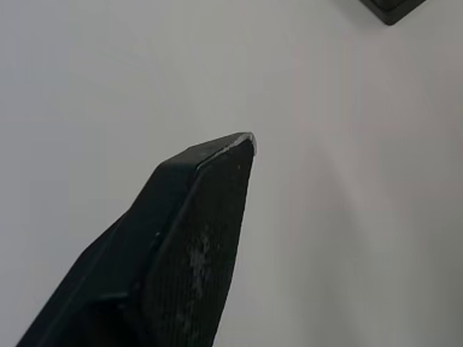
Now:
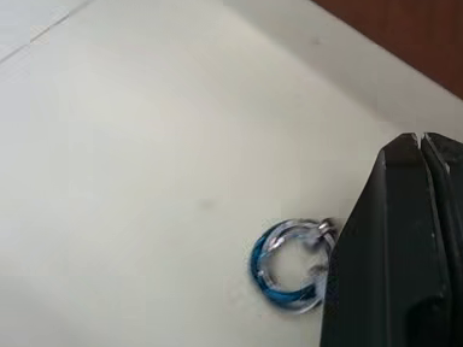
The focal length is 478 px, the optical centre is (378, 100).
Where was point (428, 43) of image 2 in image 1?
out of view
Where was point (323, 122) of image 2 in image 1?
out of view
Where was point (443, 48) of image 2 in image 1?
out of view
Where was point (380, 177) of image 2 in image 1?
on the gripper
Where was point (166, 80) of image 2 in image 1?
out of view
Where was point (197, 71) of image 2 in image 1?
out of view
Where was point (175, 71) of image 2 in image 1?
out of view
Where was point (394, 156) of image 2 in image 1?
on the gripper
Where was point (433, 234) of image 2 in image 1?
on the gripper
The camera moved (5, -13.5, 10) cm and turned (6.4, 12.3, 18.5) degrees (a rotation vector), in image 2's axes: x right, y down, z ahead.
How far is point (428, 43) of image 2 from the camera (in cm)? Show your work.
Same point in image 1: out of view, so can't triangulate
Depth by eye ≈ 12.9 cm
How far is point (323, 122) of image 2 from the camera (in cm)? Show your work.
Same point in image 1: out of view, so can't triangulate
Depth by eye ≈ 14.0 cm
